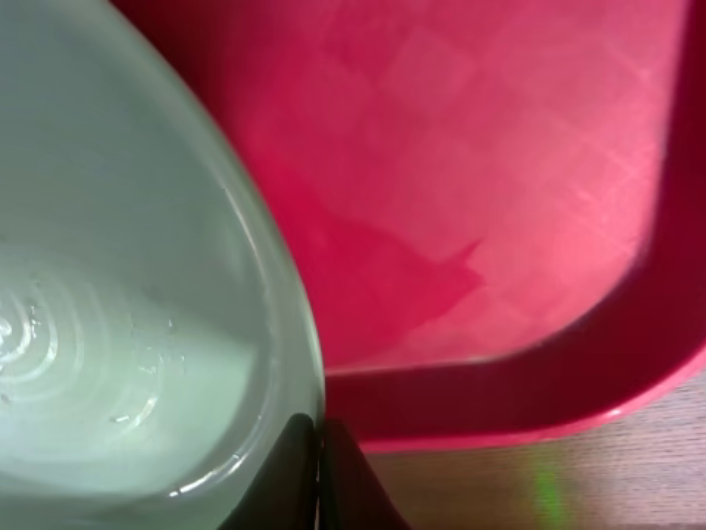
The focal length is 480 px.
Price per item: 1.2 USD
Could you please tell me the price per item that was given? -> 1.2 USD
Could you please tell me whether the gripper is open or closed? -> Closed or nearly closed
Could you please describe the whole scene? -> A pale green, shiny round dish is on the left, with its rim close to the dark tips of the gripper at the bottom. Beside it is a pinkish-red tray with rounded corners and a shadow across its base. The tray rests on a wood-grained surface, where a faint green spot of light can be seen.
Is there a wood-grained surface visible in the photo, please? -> Yes, a wood-grained surface is visible at the lower right.
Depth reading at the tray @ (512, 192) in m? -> About 0.098 m.
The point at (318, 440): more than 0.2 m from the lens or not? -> no
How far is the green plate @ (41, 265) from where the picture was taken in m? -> The green plate @ (41, 265) sits about 0.101 m away.
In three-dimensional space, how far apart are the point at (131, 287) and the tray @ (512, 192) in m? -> About 0.083 m.
